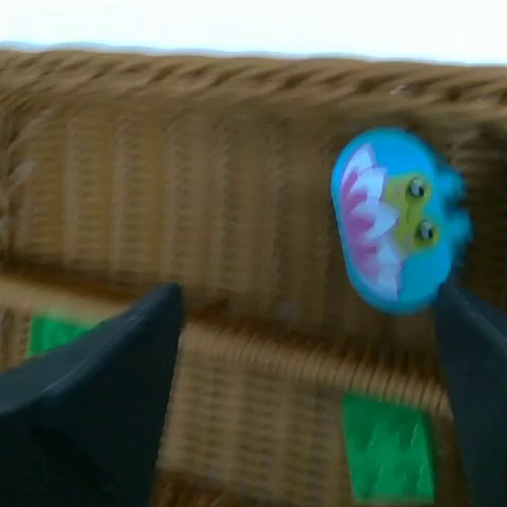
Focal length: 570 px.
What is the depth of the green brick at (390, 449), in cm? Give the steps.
Physical size ≈ 3.3 cm
Opposite edges: (346, 449), (433, 449)
Size in the image = 433 - 346 = 87 px
Depth = focal length · physical size / size in the image = 570 · 3.3 / 87 = 21.6 cm
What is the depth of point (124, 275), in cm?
27.8
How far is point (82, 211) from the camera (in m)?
0.285
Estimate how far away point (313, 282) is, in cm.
24.7
